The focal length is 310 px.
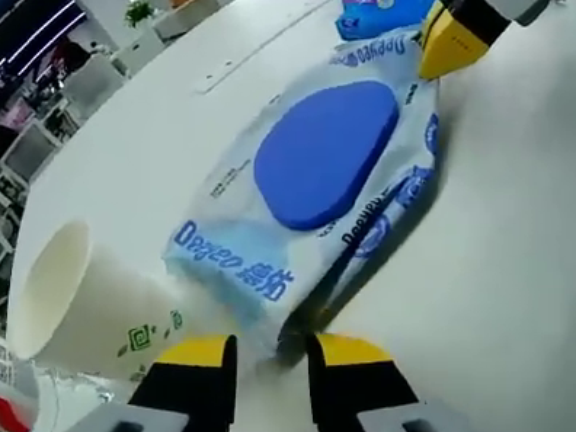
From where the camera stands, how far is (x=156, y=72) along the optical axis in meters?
0.651

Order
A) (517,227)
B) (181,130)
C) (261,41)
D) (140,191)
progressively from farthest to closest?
(261,41) > (181,130) > (140,191) > (517,227)

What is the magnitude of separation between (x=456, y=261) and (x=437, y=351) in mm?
41

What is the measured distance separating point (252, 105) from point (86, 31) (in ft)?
19.300

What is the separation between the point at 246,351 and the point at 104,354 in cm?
6.9

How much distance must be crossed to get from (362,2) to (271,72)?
130 mm

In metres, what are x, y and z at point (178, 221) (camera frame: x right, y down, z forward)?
(-0.086, 0.005, 0.230)

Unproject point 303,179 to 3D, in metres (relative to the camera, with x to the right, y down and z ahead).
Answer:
(0.008, -0.020, 0.166)

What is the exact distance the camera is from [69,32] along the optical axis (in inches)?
144.24

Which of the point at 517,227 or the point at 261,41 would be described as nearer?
the point at 517,227

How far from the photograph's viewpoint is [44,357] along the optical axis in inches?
3.18

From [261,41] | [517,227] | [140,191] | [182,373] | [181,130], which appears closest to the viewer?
[182,373]

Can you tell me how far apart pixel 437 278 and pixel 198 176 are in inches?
8.02

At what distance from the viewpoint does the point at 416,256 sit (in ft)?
0.436

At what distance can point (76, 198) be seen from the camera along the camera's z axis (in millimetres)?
395

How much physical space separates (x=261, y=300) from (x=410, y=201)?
0.269 ft

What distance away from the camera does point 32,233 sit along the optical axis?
1.442 ft

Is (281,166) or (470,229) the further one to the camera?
(281,166)

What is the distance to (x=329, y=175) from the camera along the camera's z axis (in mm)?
160

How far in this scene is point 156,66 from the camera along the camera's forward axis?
2.310ft

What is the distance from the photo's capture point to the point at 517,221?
0.115 m

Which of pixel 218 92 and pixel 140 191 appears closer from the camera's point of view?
pixel 140 191

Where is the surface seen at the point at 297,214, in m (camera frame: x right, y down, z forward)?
(0.005, -0.001, 0.156)
